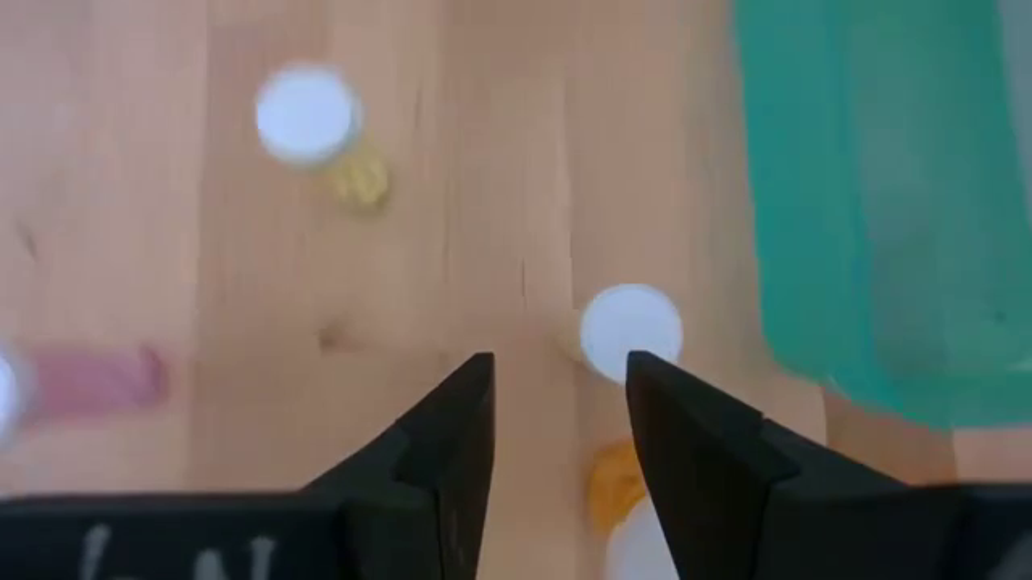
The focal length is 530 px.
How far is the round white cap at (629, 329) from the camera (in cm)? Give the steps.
Real span ≈ 2.7 cm
Edge pixels: (580, 350), (677, 309)
Span in the image = sqrt((677 - 580)^2 + (350 - 309)^2) = 105 px
Distance = focal length * real span / span in the image = 530 * 2.7 / 105 = 13.6 cm
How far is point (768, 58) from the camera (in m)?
0.206
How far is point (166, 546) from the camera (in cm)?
3.5
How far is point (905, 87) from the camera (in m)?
0.206
